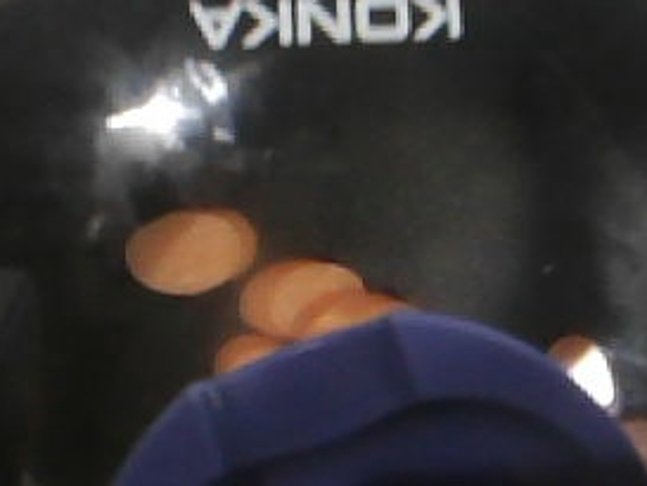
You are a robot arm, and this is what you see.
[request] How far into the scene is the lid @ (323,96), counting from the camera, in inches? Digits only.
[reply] 9.1
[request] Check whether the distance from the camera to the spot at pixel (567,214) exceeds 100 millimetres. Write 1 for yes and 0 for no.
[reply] 1
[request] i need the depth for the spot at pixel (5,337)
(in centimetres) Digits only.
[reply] 9.7
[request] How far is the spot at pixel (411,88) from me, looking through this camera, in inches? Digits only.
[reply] 9.2
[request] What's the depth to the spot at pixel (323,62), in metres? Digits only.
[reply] 0.230
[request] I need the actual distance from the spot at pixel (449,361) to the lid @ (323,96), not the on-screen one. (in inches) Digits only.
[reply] 5.7
